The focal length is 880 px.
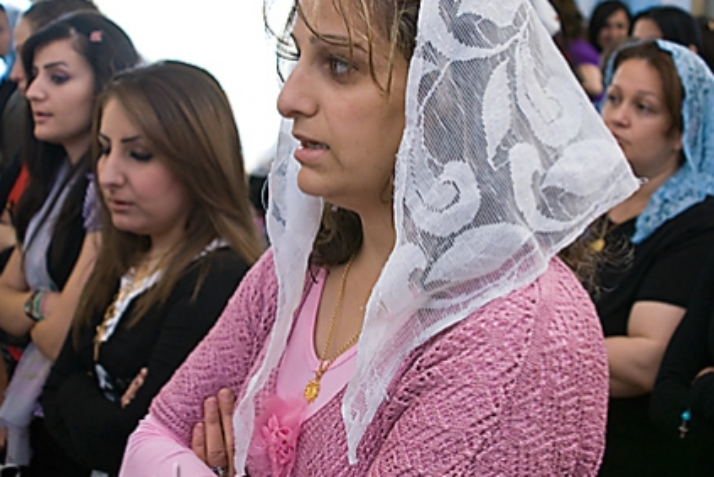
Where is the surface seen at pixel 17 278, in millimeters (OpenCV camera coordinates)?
(-647, 77, 1693)

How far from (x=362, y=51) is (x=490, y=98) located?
0.39ft

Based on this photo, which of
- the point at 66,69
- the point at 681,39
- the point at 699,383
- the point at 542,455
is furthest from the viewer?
the point at 681,39

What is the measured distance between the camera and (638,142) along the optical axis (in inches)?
70.0

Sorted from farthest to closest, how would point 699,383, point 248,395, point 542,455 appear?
1. point 699,383
2. point 248,395
3. point 542,455

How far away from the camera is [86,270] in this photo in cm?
151

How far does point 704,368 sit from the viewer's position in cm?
147

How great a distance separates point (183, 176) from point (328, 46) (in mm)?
626

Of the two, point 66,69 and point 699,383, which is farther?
point 66,69

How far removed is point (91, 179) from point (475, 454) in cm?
106

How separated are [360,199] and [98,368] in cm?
68

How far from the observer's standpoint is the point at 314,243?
0.96m

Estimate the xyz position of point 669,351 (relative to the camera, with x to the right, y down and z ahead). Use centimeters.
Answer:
(53, 19, 150)

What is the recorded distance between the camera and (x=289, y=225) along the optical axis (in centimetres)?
96

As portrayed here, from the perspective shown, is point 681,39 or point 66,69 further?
point 681,39

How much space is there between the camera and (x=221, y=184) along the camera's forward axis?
53.6 inches

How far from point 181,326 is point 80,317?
0.24 m

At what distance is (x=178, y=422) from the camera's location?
1.02 metres

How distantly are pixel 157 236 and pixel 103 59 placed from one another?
1.48 feet

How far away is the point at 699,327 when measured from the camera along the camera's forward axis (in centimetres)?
149

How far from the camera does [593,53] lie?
3.36 m

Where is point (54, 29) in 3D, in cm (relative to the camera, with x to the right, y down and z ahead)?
(-55, -38, 159)
